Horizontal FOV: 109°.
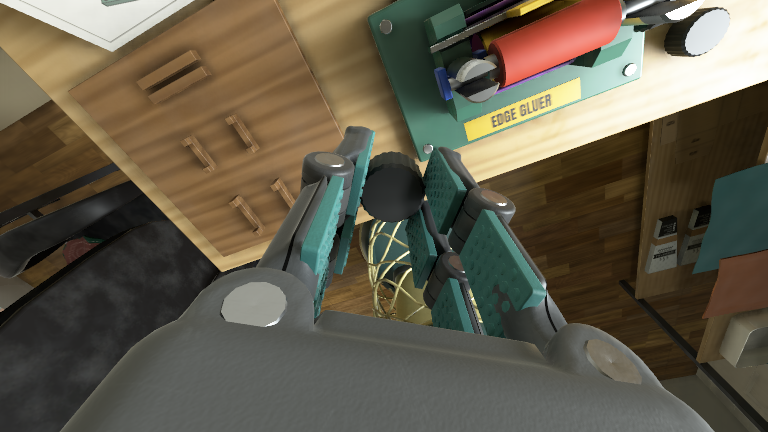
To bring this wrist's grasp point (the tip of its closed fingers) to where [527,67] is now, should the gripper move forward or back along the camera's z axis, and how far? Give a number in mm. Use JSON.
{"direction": "forward", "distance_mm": 36}

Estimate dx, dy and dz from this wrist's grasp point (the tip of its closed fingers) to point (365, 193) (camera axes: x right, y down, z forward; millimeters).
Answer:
(-13, -4, 3)

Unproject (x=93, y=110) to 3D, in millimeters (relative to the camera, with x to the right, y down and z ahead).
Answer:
(-269, -98, 256)

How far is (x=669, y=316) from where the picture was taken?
1.622 metres

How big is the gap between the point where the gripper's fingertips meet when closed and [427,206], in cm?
2.2

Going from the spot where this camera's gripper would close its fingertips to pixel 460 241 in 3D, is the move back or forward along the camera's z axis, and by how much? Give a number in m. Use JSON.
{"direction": "back", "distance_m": 0.033}

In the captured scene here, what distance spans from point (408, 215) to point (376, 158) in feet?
0.106

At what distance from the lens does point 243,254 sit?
358mm

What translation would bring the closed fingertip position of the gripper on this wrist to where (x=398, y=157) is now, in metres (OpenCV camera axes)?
(0.003, -0.021, 0.004)

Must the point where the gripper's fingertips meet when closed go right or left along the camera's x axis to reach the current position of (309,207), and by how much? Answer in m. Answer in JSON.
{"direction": "left", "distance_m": 0.021}

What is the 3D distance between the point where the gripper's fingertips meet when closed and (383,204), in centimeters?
0.8

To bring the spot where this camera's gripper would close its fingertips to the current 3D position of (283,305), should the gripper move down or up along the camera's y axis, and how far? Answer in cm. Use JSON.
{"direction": "down", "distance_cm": 1.9}

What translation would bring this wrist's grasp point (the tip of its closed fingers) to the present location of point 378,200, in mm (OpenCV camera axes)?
(-6, -1, 5)

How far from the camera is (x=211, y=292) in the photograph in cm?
3.8

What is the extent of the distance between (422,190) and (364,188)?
2.8 cm

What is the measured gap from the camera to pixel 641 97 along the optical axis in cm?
25.4

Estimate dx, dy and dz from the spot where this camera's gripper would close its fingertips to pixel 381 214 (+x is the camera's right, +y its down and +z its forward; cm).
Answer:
(-0.5, 0.6, 0.9)

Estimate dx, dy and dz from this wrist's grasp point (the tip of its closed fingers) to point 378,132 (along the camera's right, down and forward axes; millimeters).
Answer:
(-9, -76, 144)

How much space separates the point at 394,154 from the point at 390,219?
32mm

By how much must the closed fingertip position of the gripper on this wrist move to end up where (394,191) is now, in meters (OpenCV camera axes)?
(0.001, -0.005, 0.002)
